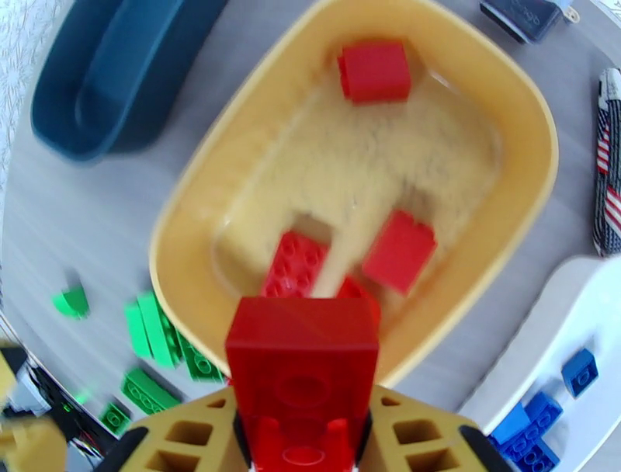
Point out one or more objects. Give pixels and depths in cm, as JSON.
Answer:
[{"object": "yellow tray", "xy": [179, 225], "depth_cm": 19.4}]

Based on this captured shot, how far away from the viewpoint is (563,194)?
0.18 metres

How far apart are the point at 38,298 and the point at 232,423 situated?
1.414ft

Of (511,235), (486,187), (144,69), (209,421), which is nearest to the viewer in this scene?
(209,421)

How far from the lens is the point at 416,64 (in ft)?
0.62

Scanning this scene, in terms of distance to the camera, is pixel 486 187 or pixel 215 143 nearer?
pixel 215 143

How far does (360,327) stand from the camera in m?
0.07

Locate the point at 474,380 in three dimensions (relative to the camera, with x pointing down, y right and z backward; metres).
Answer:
(0.111, 0.132, -0.217)

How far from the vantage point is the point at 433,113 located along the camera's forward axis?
7.63 inches

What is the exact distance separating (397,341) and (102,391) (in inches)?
14.06

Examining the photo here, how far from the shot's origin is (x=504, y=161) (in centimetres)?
18.2

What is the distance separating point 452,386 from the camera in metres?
0.22

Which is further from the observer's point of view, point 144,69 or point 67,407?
point 67,407

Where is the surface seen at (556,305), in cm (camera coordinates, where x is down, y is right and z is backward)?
(4.1, 15.7, -15.6)

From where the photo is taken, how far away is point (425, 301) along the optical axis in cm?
19.2

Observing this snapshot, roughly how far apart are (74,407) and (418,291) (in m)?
0.48

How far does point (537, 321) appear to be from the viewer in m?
0.17

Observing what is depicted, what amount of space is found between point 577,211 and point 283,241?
0.23 metres
